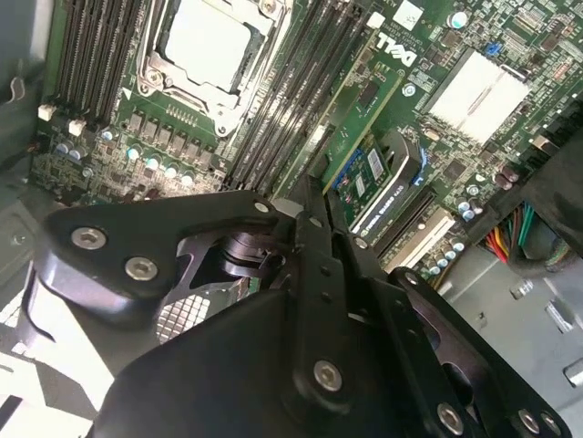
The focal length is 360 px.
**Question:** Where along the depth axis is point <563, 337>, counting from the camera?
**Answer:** 192mm.

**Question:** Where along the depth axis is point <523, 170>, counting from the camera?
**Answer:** 248mm.

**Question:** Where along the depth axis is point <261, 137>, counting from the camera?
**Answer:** 247mm.

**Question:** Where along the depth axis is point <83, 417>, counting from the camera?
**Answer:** 173mm.

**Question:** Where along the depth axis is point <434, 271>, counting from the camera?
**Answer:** 288mm.

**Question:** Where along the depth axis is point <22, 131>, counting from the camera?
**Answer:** 243mm.

